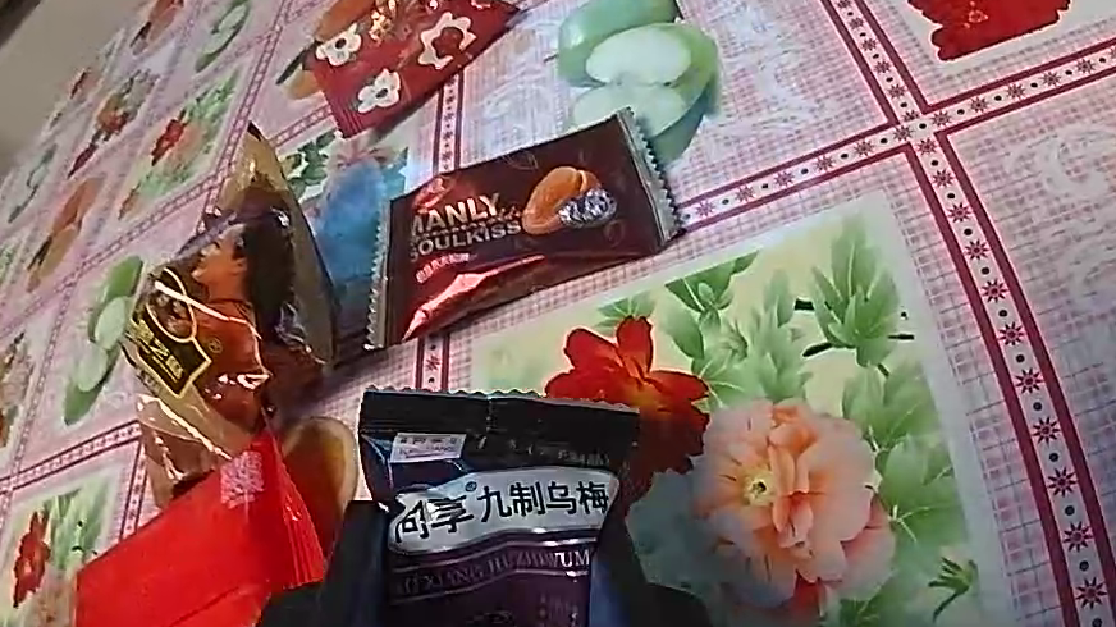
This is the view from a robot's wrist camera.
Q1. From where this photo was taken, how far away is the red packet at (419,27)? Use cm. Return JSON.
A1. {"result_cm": 26}

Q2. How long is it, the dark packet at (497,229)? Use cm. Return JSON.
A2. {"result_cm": 7}

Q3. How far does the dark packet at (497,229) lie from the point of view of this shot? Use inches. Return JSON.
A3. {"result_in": 7}

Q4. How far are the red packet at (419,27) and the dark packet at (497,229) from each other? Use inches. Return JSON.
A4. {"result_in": 4}

